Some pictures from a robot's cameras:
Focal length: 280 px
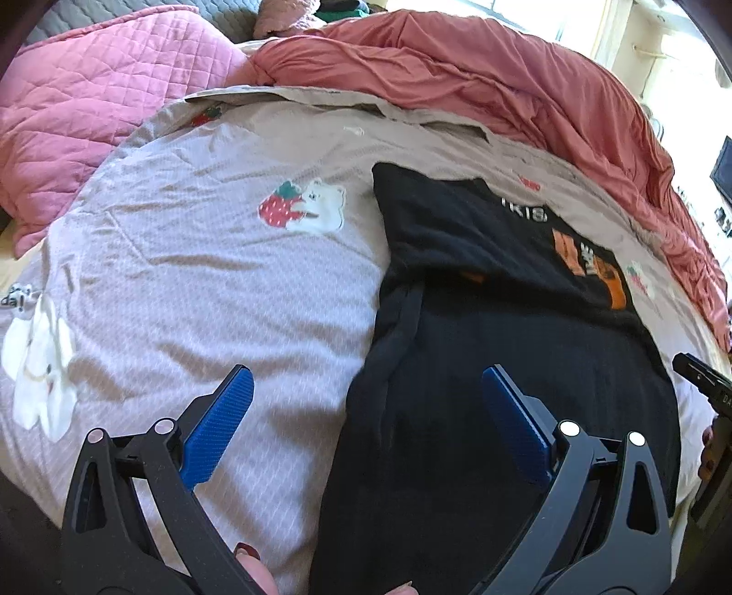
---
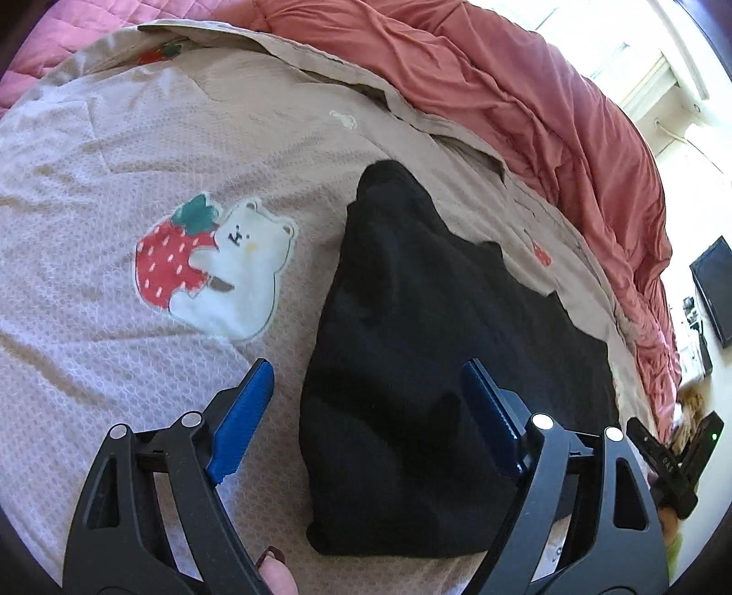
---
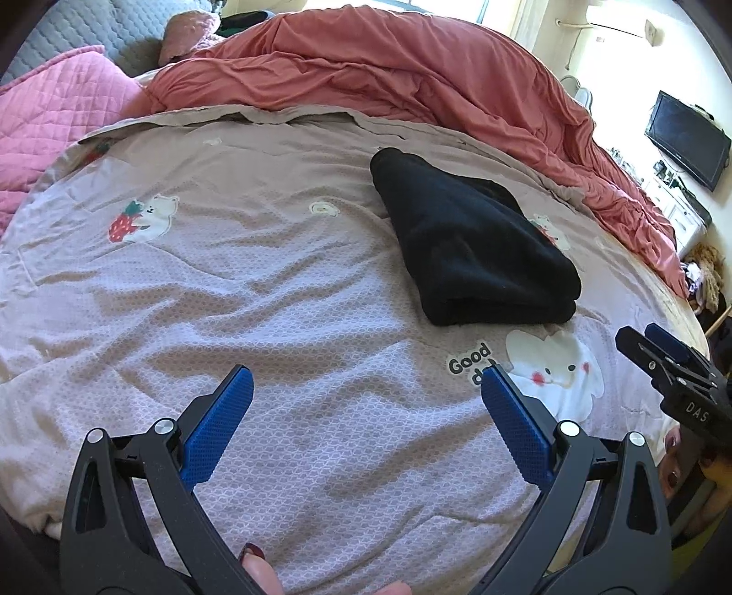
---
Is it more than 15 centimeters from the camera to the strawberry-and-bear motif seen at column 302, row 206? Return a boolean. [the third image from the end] true
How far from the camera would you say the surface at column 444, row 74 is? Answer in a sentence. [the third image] From the lens, the surface at column 444, row 74 is about 51.0 centimeters away.
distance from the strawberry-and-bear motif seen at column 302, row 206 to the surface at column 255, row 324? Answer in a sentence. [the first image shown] The estimated distance from the surface at column 255, row 324 to the strawberry-and-bear motif seen at column 302, row 206 is 14.1 centimeters.
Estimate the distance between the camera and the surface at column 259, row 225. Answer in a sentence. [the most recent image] Looking through the camera, the surface at column 259, row 225 is about 25.9 centimeters away.
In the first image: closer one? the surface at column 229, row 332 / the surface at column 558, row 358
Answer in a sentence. Of the surface at column 558, row 358 and the surface at column 229, row 332, the one nearer the lens is the surface at column 229, row 332.
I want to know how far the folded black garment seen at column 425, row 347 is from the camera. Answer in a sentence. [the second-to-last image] The camera depth at the folded black garment seen at column 425, row 347 is 12.7 centimeters.
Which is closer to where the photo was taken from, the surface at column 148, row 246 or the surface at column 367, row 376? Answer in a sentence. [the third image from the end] Of the surface at column 148, row 246 and the surface at column 367, row 376, the camera is closer to the surface at column 367, row 376.
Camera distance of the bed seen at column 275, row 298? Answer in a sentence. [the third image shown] The z-distance from the camera to the bed seen at column 275, row 298 is 19.9 centimeters.
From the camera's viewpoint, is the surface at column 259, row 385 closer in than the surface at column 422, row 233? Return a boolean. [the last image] true
